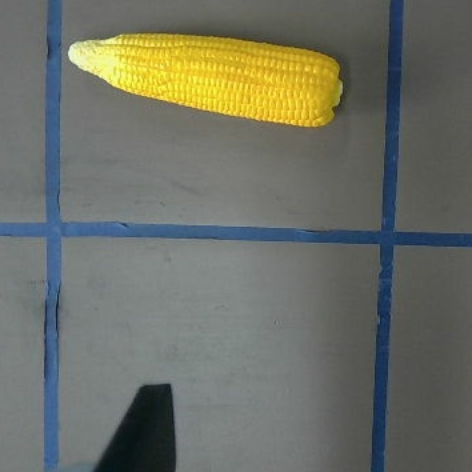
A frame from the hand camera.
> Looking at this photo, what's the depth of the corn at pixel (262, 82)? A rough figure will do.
The corn at pixel (262, 82) lies at roughly 15 inches from the camera.
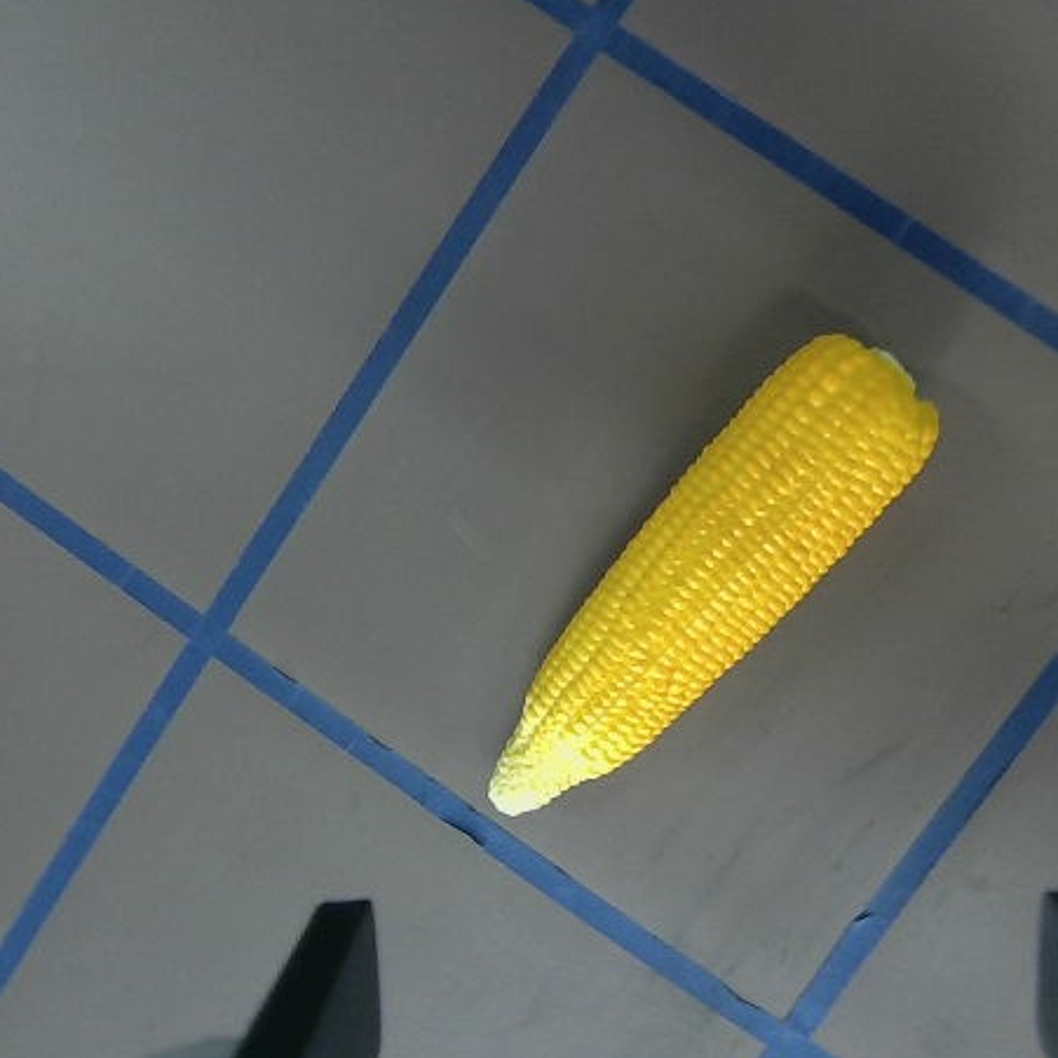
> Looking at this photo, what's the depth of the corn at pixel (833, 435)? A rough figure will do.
The corn at pixel (833, 435) lies at roughly 12 inches from the camera.
